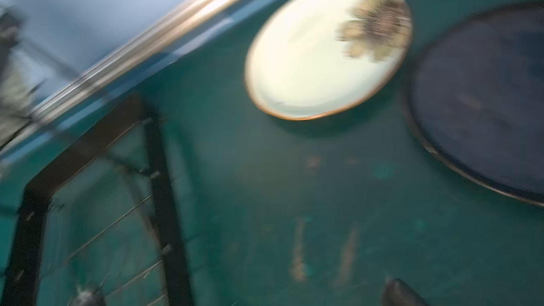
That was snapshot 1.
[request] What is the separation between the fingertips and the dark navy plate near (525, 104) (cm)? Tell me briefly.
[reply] Roughly 27.7 cm.
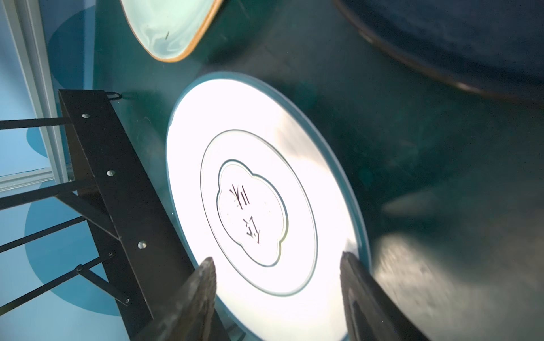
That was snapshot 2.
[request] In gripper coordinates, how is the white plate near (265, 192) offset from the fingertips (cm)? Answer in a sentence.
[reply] The move is 0.4 cm to the left, 0.2 cm up and 5.3 cm forward.
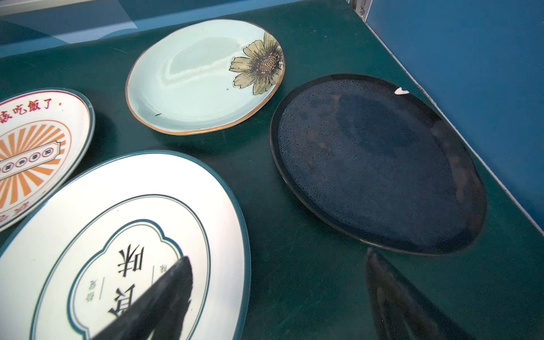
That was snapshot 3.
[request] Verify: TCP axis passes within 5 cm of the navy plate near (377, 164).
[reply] no
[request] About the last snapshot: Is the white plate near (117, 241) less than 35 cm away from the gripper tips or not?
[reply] yes
